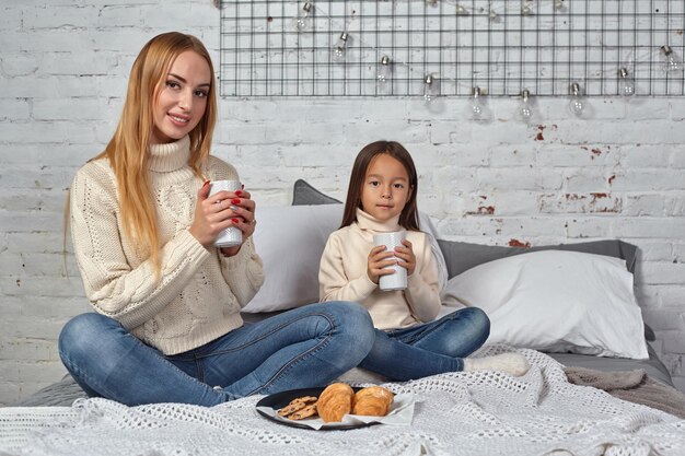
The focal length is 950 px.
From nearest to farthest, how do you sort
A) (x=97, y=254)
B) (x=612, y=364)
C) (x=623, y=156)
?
(x=97, y=254)
(x=612, y=364)
(x=623, y=156)

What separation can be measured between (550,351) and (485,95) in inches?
34.1

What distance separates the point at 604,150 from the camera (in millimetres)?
2855

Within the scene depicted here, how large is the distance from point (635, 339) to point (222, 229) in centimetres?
115

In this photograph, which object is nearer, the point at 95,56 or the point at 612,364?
the point at 612,364

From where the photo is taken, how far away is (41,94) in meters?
3.00

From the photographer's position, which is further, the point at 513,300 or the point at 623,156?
the point at 623,156

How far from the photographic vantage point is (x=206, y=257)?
5.86 feet

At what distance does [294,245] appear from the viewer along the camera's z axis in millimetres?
2504

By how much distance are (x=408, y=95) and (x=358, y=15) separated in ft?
0.94

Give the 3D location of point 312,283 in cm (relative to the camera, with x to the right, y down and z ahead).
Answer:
(-8, 15, 249)

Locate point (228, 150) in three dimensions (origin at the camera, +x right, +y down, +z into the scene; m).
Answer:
(-0.36, -0.24, 2.97)

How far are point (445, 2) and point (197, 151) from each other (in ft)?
3.79

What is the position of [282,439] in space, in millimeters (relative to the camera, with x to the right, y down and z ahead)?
(-90, 317, 1430)

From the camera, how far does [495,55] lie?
2865 mm

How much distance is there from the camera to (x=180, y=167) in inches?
78.8

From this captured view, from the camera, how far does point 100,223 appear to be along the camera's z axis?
6.05ft

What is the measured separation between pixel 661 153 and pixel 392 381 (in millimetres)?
1311

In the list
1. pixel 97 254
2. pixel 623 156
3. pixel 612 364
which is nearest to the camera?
pixel 97 254

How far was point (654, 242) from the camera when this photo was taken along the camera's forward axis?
2865mm

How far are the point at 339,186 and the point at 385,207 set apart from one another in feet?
2.19

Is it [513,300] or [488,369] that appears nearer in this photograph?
[488,369]

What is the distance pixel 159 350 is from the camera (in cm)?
189
